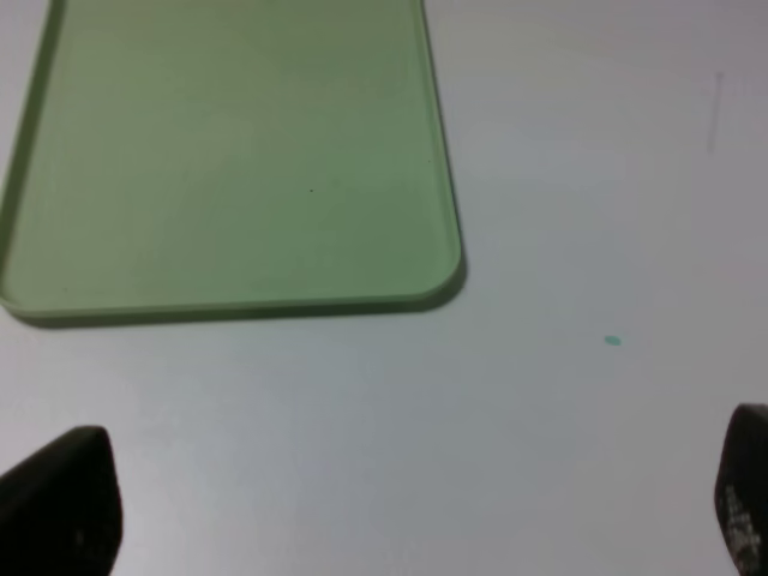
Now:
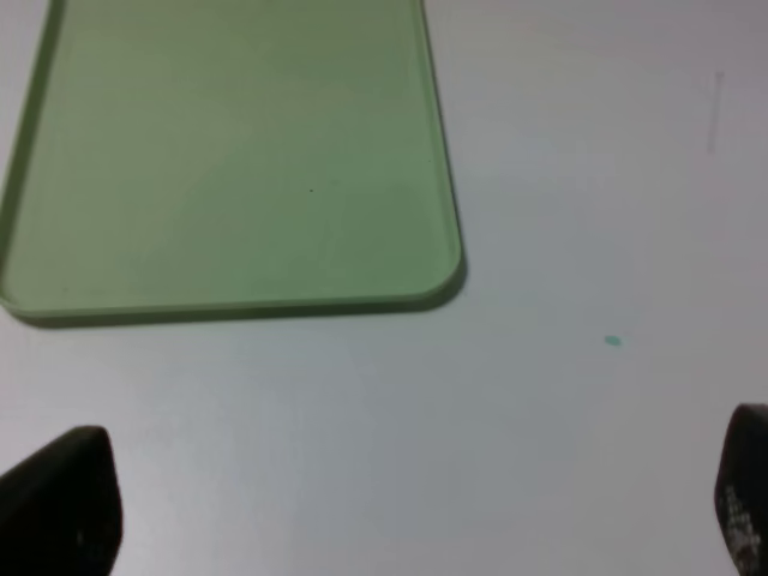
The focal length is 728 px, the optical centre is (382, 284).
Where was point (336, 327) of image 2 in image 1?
[336, 327]
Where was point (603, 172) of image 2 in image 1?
[602, 172]
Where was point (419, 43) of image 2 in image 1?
[419, 45]
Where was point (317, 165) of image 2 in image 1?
[317, 165]
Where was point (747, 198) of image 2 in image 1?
[746, 199]
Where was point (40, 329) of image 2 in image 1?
[39, 329]
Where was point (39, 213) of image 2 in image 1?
[38, 213]
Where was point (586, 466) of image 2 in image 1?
[586, 466]
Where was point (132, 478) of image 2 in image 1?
[131, 478]
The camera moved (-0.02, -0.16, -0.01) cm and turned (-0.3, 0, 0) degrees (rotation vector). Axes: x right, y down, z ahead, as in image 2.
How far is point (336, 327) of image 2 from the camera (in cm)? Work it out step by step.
Same point in image 1: (336, 327)
Lens distortion: small
With the camera's turn undone = (336, 327) rotated by (0.3, 0, 0) degrees = (336, 323)
Parallax in y = 323 - 327 = -4 px, too small to triangulate
Estimated depth ≈ 38.4 cm
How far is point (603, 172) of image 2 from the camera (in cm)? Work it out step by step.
Same point in image 1: (602, 172)
Lens distortion: small
With the camera's turn undone = (602, 172) rotated by (0.3, 0, 0) degrees = (602, 168)
Parallax in y = 168 - 172 = -4 px, too small to triangulate
Estimated depth ≈ 44.7 cm
